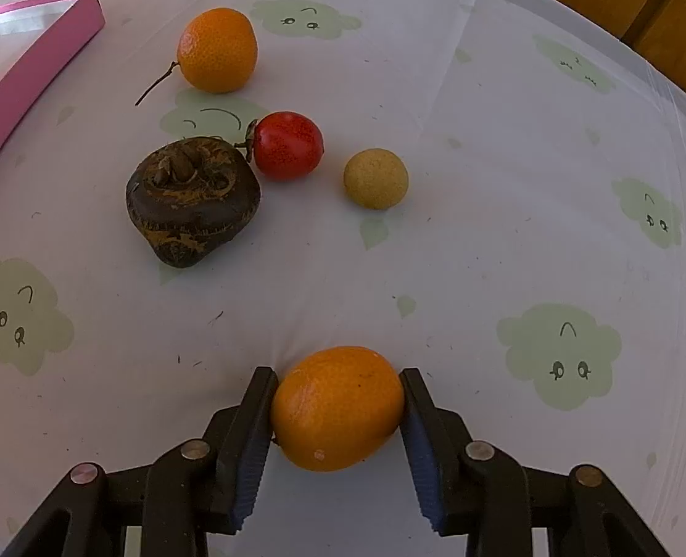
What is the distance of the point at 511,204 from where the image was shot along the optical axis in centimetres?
15.9

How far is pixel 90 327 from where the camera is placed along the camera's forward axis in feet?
0.40

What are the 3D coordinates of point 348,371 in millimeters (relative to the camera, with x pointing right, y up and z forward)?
(1, -26, 104)

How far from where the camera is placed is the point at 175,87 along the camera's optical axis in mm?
162

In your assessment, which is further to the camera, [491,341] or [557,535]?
[491,341]

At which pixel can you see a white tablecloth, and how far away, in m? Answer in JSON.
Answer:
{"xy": [499, 142], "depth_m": 0.170}

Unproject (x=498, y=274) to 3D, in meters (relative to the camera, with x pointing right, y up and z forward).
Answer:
(0.064, 0.002, 0.147)

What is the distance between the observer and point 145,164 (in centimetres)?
11.9

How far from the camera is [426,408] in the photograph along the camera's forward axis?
0.10 m

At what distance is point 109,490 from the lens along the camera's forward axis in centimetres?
6.4

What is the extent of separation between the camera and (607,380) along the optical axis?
137 millimetres

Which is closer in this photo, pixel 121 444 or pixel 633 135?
pixel 121 444

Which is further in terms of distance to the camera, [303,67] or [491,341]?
[303,67]

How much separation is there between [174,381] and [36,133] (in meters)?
0.16

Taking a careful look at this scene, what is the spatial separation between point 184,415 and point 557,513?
0.380 ft

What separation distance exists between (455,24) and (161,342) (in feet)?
0.81

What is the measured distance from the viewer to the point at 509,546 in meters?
0.05

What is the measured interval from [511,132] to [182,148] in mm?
157
